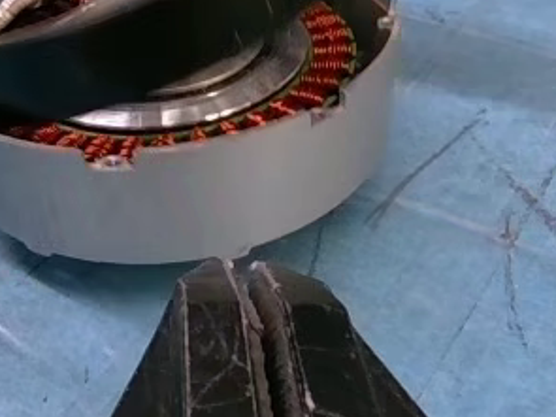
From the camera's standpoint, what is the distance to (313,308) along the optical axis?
0.270 feet

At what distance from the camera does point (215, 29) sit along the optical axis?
0.115m

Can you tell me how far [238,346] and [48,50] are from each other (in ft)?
0.208

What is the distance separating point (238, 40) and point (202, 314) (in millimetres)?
54

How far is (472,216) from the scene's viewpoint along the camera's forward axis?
0.154 m

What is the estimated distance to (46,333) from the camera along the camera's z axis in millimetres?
135

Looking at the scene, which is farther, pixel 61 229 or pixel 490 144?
pixel 490 144

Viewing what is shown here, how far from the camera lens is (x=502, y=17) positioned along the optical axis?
0.212 meters

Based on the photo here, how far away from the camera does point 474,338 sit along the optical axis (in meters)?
0.133

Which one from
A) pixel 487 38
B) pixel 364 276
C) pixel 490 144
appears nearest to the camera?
pixel 364 276

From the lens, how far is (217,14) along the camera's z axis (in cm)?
11.3

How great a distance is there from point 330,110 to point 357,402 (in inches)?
2.64

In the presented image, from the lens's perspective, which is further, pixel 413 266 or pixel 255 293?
pixel 413 266

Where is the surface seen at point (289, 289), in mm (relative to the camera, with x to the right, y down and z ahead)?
(1, 9, 86)

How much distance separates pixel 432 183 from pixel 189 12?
7.1 cm

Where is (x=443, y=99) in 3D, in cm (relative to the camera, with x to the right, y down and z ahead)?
(3.8, -2.6, 18.4)

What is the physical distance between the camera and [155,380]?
7.3 centimetres

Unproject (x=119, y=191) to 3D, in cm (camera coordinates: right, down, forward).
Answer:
(-2.6, -0.3, 12.0)

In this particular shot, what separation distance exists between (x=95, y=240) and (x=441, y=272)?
0.209ft

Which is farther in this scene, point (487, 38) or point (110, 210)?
point (487, 38)

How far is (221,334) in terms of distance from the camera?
7.7cm

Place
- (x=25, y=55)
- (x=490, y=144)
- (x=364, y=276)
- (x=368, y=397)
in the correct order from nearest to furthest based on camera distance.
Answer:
(x=368, y=397) → (x=25, y=55) → (x=364, y=276) → (x=490, y=144)

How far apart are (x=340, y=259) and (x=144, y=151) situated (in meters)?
0.047
